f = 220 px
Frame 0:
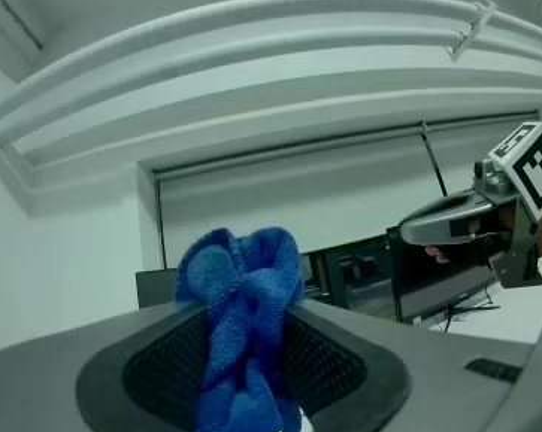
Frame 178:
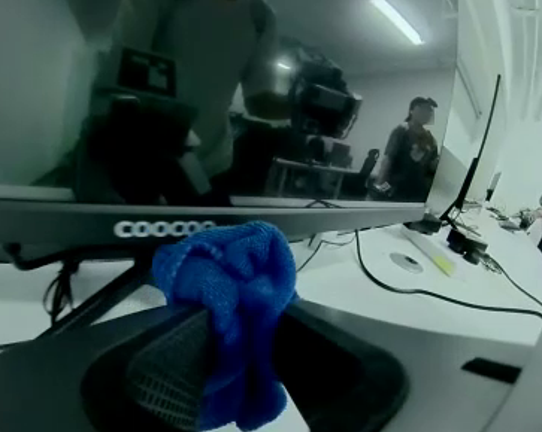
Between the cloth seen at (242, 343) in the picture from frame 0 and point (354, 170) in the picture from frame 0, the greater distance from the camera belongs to point (354, 170) in the picture from frame 0.
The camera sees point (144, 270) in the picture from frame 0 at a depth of 981 millimetres.
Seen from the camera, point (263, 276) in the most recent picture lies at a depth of 106 millimetres.
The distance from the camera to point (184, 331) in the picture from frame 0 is 92 millimetres.
